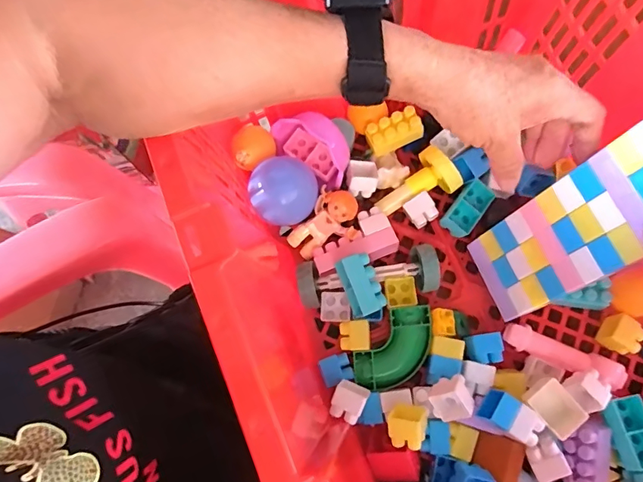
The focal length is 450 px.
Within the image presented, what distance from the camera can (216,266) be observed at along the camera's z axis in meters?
0.25

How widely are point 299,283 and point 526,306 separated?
0.18 meters

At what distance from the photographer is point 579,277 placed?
12.07 inches

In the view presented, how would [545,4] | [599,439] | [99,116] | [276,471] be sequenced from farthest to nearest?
[545,4]
[599,439]
[99,116]
[276,471]

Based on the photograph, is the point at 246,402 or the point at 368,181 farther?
the point at 368,181

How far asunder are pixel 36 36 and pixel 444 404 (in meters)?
0.33

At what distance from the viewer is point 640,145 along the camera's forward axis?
26.8 centimetres

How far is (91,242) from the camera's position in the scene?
0.37 metres

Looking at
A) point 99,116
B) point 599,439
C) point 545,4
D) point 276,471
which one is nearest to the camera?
point 276,471

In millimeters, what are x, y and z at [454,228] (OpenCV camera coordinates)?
(114, -10, 384)

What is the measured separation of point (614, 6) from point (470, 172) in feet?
0.49

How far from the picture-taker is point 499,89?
266 mm

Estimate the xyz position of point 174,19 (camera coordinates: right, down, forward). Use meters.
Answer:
(-0.073, -0.110, 0.231)

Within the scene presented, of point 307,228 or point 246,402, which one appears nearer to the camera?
point 246,402

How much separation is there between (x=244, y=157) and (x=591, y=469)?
352 mm

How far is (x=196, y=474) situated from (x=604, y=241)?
342 mm

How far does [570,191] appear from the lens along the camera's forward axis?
30.7 cm

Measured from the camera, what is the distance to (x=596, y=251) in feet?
0.98

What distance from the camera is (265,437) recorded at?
223 mm

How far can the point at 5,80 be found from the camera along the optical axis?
0.21 metres

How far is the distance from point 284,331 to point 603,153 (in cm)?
25.8

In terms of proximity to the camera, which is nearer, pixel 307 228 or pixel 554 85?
pixel 554 85

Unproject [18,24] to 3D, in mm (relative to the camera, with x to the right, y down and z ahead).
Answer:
(-138, -99, 215)
